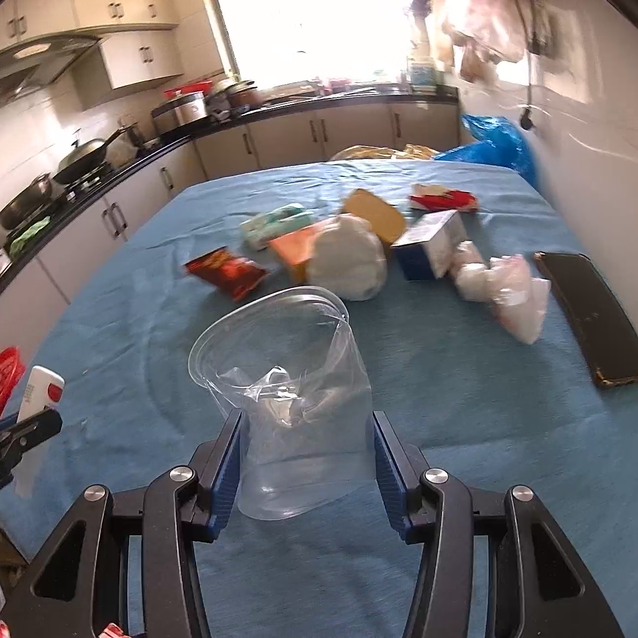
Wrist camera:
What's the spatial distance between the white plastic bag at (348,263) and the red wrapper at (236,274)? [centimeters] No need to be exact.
10 cm
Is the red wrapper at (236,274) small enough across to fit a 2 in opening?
yep
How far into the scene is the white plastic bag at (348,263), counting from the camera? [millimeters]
214 mm
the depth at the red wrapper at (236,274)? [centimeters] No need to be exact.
26 cm
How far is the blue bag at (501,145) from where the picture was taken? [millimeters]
540 mm
